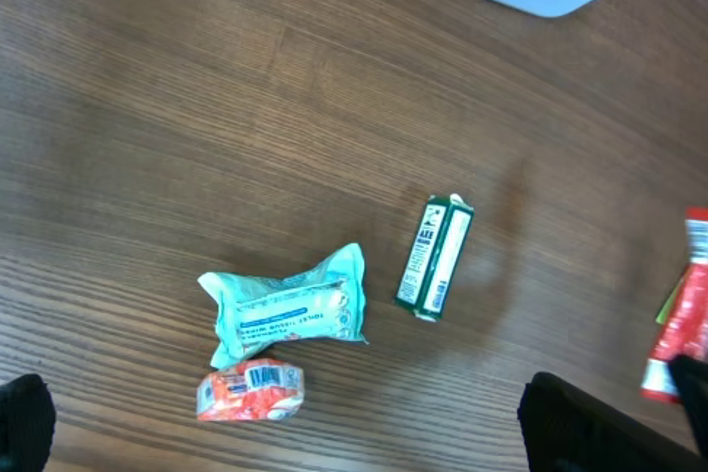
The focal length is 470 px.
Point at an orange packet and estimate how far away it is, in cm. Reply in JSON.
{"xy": [248, 392], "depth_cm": 32.8}
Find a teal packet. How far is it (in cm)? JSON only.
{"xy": [303, 306], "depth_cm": 33.6}
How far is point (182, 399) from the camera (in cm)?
36.4
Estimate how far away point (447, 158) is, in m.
0.405
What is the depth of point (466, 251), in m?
0.421
